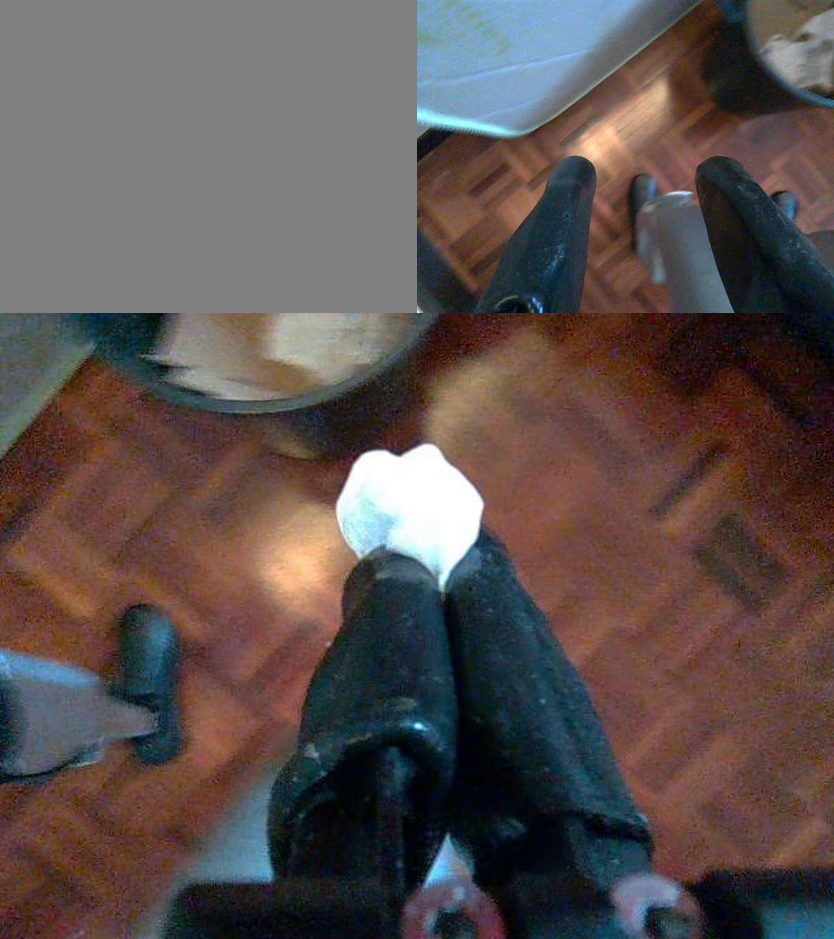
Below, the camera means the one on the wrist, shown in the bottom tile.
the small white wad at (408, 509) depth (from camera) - 77 millimeters
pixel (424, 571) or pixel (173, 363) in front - Pixel (424, 571)
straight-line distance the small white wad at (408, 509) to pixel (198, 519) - 645 millimeters
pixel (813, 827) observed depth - 685 millimeters
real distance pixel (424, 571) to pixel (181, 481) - 665 millimeters
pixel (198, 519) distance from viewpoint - 654 millimeters
